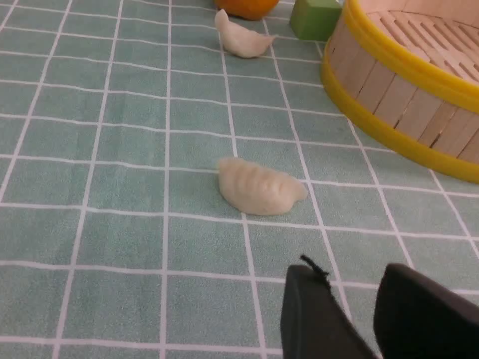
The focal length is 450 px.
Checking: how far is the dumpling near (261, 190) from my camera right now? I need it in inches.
10.6 in
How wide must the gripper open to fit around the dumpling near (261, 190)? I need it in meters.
0.031 m
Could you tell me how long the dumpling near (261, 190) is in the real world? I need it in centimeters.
4.9 cm
